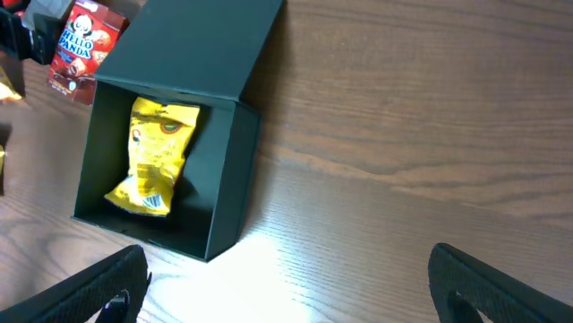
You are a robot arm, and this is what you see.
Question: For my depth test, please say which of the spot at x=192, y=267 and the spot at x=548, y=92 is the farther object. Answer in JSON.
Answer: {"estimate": "spot at x=192, y=267"}

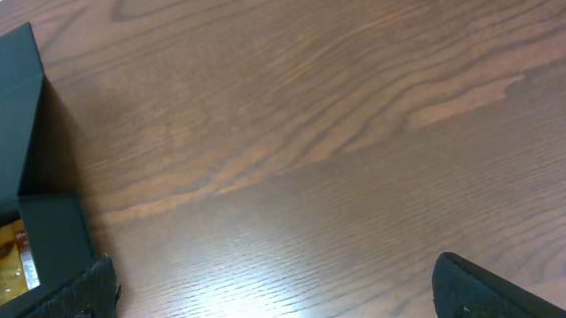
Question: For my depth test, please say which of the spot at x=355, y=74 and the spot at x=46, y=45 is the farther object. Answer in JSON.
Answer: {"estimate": "spot at x=46, y=45"}

